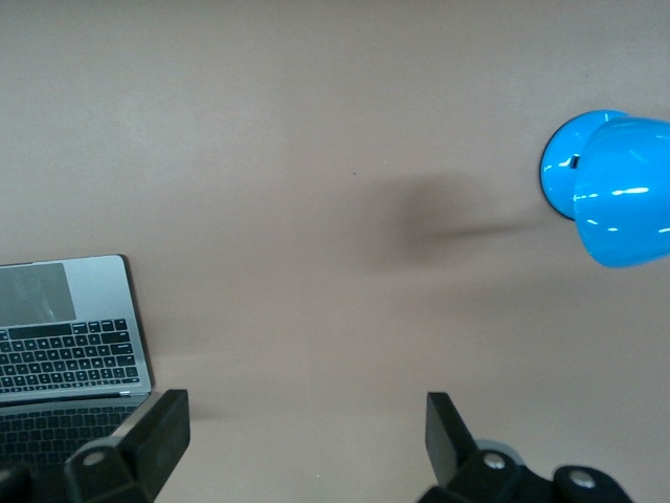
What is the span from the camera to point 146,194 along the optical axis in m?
0.54

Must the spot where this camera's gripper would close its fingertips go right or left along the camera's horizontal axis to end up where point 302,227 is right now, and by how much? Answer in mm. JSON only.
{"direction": "left", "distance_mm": 37}

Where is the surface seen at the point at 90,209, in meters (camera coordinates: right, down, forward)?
(-0.336, -0.060, 0.547)

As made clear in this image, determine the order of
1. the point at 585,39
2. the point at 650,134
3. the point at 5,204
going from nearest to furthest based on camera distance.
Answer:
1. the point at 650,134
2. the point at 585,39
3. the point at 5,204

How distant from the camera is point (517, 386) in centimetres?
59.4

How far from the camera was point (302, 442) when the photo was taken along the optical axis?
61.8 centimetres

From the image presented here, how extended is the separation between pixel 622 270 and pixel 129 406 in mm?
721

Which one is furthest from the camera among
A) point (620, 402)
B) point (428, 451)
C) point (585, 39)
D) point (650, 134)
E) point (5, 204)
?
point (620, 402)

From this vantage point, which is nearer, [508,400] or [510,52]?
[510,52]

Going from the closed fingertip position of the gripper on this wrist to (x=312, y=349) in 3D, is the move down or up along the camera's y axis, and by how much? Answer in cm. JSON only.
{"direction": "down", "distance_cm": 7.9}

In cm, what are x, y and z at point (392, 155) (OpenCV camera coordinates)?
(7.1, -12.7, 52.7)

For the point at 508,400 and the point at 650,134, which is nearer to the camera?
the point at 650,134

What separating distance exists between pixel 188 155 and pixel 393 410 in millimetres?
463

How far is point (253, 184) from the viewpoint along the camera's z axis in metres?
0.54

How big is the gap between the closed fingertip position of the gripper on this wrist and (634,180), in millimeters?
280

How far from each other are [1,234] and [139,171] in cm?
22.0

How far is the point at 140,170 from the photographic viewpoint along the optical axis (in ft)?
1.75

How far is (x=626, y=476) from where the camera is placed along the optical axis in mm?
622

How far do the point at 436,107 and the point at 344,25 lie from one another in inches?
5.94

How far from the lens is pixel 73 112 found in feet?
1.71

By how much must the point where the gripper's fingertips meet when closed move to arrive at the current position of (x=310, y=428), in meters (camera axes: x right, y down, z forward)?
(-0.030, 0.206, 0.449)

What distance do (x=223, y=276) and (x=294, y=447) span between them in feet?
0.95

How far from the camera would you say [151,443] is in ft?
0.39

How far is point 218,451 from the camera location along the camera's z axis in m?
0.62

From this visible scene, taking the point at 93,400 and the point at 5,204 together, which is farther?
the point at 93,400

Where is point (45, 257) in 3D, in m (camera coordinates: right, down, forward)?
(-0.409, 0.006, 0.562)

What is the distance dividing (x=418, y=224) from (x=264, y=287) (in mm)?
229
